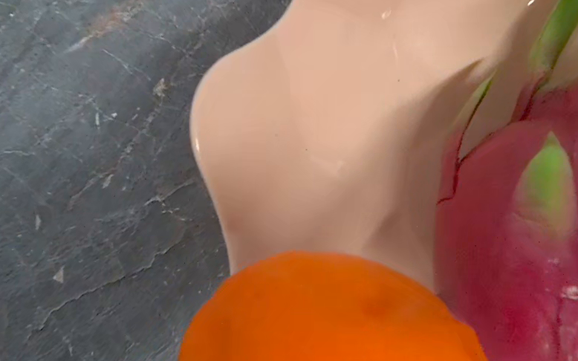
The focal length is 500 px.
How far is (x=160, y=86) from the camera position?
23.9 cm

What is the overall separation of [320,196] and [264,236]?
3.6 centimetres

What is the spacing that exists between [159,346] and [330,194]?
0.10 m

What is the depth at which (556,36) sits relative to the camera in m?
0.20

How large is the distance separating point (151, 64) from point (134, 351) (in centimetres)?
12.2

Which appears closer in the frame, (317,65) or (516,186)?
(516,186)

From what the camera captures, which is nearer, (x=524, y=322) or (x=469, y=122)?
(x=524, y=322)

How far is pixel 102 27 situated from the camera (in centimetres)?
24.3

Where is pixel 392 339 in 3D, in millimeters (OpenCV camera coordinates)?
(17, 23, 79)

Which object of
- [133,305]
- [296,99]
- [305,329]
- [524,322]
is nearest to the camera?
[305,329]

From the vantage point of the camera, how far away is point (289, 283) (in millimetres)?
93

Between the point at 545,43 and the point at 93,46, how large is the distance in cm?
20.7

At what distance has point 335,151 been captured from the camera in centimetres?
21.7

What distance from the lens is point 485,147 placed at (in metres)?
0.18

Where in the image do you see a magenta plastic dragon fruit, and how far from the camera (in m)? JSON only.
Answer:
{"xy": [572, 253], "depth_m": 0.145}

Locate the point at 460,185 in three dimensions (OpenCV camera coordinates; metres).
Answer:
(0.065, 0.001, 0.183)

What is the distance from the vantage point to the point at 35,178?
0.23m

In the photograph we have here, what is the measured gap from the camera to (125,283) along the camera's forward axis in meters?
0.23
